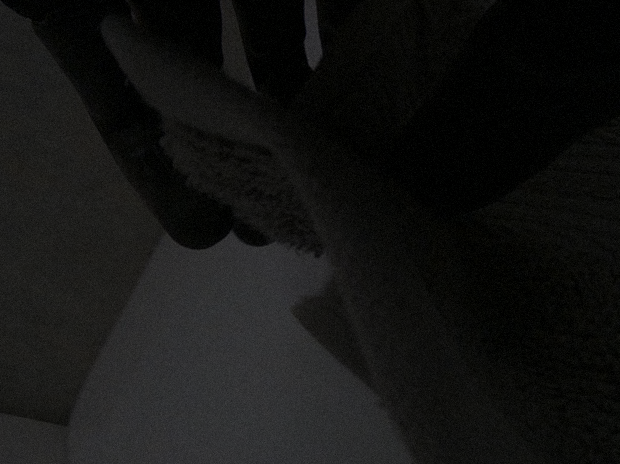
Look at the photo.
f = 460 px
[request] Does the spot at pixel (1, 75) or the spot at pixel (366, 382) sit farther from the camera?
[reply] The spot at pixel (1, 75) is further away.
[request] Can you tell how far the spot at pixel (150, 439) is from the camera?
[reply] It's roughly 33.2 centimetres from the lens.
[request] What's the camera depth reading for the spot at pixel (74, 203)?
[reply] Approximately 52.2 centimetres.
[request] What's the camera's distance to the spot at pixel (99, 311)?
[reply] It's 55.3 centimetres away.
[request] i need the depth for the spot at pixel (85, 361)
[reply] Roughly 55.7 centimetres.
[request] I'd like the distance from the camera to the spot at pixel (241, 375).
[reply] 26.8 centimetres, roughly.
